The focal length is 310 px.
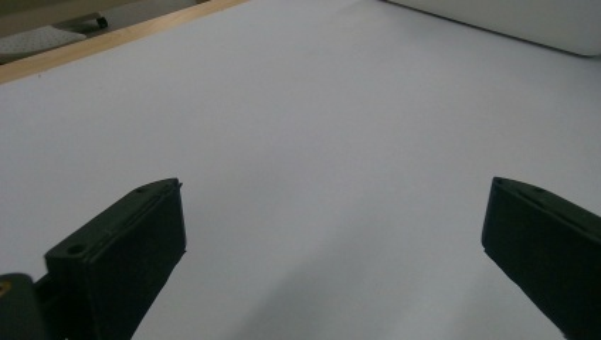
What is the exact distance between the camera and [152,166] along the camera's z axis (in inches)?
8.02

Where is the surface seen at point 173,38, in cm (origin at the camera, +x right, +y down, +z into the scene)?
(-13.8, -14.3, 33.3)

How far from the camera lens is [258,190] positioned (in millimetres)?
189

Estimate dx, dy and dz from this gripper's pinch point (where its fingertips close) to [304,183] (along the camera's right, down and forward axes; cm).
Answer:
(-0.8, 0.1, 7.9)

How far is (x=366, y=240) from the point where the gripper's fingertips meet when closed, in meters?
0.065

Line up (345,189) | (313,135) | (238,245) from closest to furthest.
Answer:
1. (238,245)
2. (345,189)
3. (313,135)

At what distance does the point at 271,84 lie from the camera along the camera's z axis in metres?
0.270

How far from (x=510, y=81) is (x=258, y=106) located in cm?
22.3

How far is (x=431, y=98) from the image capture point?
0.253 m

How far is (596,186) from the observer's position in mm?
189

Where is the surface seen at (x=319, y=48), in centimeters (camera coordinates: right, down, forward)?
(1.9, -12.4, 31.3)

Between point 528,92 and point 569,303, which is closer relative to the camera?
point 569,303

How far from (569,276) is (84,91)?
12.97 inches

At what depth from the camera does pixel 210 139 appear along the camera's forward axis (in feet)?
0.727

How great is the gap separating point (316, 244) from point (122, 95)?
213mm

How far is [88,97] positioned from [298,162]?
195 millimetres

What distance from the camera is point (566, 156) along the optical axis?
0.207 meters

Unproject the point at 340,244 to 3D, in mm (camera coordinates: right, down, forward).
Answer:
(21, 40, 164)

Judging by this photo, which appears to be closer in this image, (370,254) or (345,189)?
(370,254)

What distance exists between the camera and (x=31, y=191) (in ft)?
0.622

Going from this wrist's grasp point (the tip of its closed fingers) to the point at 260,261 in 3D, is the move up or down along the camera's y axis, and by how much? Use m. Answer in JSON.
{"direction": "down", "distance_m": 0.039}

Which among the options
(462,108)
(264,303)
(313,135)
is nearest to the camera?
(264,303)

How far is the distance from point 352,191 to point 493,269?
0.083 m

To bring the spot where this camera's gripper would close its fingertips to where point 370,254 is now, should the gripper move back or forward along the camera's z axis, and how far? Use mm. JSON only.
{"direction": "forward", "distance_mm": 46}

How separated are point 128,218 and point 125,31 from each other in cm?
42.4

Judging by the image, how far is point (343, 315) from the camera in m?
0.139
